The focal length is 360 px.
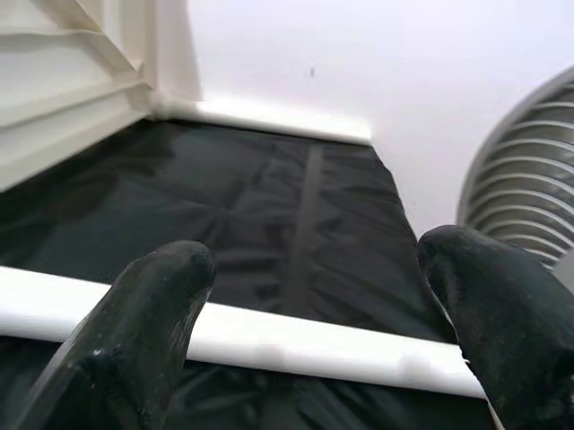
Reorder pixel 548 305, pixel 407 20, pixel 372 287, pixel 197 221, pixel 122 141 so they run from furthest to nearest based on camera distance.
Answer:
pixel 407 20
pixel 122 141
pixel 197 221
pixel 372 287
pixel 548 305

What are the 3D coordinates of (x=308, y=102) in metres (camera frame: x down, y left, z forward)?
(-0.188, -0.038, 0.633)

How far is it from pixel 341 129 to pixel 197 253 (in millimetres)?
587

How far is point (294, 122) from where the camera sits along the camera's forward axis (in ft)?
2.102

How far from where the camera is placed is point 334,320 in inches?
9.74

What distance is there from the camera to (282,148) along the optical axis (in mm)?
580

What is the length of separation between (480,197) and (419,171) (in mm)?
415

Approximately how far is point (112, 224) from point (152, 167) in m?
0.141

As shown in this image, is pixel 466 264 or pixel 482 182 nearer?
pixel 466 264

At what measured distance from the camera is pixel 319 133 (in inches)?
25.26

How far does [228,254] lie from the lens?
0.974 ft

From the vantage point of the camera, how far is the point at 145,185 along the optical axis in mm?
388

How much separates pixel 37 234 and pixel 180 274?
0.847ft

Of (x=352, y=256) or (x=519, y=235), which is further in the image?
(x=352, y=256)

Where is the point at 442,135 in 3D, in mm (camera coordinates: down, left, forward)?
(-132, -273, 638)

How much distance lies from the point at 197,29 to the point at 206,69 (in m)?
0.063

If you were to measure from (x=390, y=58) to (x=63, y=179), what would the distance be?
503 mm

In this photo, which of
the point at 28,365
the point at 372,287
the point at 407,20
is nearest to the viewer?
the point at 28,365

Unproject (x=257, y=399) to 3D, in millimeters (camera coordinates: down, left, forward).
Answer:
(99, 15, 190)

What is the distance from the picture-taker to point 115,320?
0.201 feet

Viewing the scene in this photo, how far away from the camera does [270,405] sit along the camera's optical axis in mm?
189

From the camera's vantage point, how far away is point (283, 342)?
0.207m

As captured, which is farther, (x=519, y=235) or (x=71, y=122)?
(x=71, y=122)
